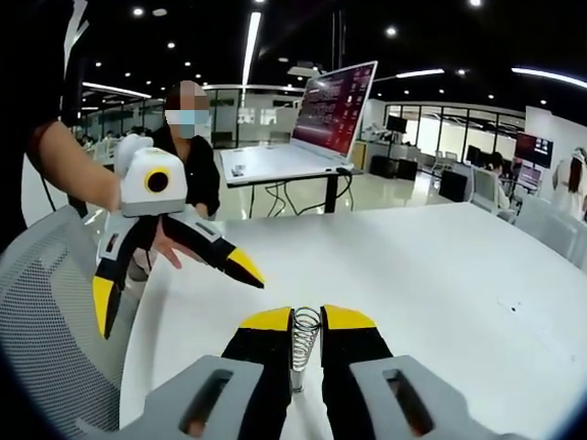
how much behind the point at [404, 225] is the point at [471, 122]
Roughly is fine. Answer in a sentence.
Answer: The point at [471, 122] is 3.2 m farther back.
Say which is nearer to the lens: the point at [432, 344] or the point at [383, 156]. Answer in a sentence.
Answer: That's the point at [432, 344].
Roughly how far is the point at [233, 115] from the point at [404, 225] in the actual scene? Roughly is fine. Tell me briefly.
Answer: Best guess: 5.5 m.
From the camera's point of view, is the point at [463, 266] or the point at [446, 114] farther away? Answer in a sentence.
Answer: The point at [446, 114] sits farther back.
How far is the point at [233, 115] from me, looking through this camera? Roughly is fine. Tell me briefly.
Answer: Roughly 4.9 m.
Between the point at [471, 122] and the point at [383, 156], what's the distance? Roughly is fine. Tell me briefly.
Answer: Around 2.8 m.
